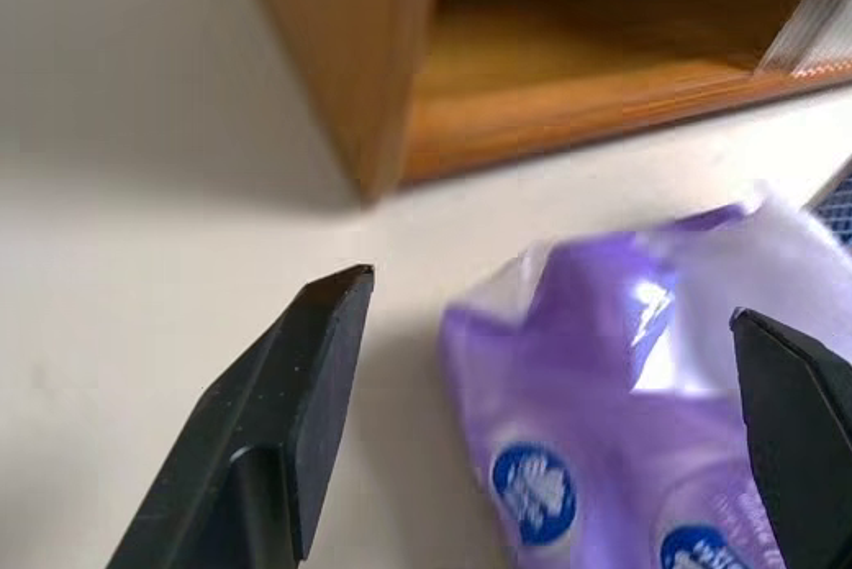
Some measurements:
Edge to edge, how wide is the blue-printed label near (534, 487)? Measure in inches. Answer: 0.6in
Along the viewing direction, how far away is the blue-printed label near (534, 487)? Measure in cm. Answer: 14.3cm
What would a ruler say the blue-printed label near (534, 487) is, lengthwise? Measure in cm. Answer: 2.3cm
